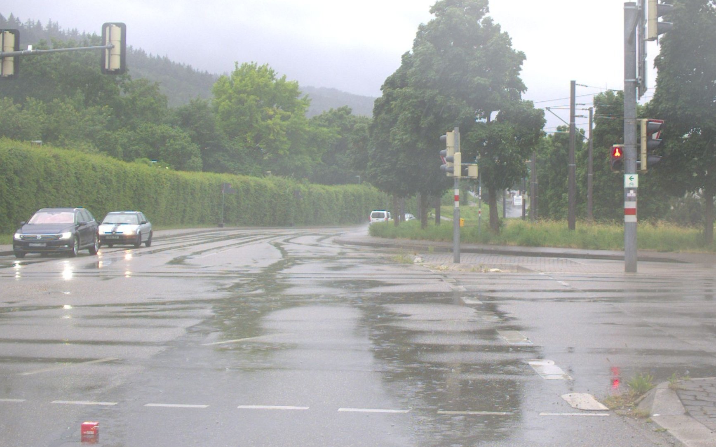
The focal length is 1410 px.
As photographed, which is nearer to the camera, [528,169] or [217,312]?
[217,312]

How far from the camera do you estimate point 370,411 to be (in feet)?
33.1

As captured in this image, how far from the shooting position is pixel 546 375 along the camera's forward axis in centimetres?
1210

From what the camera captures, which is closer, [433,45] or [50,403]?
[50,403]

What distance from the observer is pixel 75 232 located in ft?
138

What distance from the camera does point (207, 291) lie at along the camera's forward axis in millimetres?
23331

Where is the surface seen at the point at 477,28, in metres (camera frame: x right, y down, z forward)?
(4.45, -7.24, 52.55)

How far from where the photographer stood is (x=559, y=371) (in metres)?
12.4

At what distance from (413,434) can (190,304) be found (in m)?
11.6

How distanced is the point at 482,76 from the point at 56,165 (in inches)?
773

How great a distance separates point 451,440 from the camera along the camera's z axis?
29.2 feet

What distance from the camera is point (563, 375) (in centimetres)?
1217

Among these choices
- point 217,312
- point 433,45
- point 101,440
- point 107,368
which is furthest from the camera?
point 433,45

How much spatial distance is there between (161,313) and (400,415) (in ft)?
30.8

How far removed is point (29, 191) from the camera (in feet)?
184

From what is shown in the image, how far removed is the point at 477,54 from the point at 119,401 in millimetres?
42987

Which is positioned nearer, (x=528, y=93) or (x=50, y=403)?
(x=50, y=403)

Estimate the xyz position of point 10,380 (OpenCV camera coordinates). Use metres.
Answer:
(-2.90, 1.30, 11.80)

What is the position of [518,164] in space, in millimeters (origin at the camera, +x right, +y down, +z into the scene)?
(6069, -2194, 53333)

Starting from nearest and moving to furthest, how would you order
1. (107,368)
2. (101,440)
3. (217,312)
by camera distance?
(101,440) < (107,368) < (217,312)

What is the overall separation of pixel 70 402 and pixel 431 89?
143ft

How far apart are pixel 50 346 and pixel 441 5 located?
138 ft

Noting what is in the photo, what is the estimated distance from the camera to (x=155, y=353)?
556 inches
